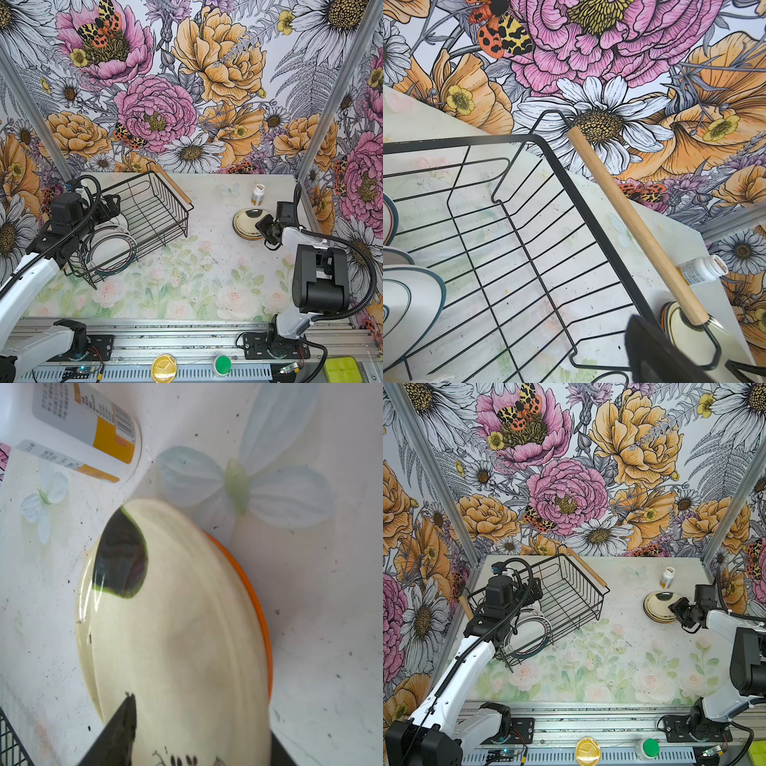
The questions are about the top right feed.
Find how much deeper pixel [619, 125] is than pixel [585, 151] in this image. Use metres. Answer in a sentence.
The camera's distance to pixel [619, 125] is greater than its distance to pixel [585, 151] by 0.237 m.
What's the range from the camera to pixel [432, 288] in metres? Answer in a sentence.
Pixel [432, 288] appears at a camera distance of 0.207 m.
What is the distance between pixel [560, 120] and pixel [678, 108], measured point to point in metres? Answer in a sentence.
distance from pixel [560, 120] to pixel [678, 108] is roughly 0.228 m
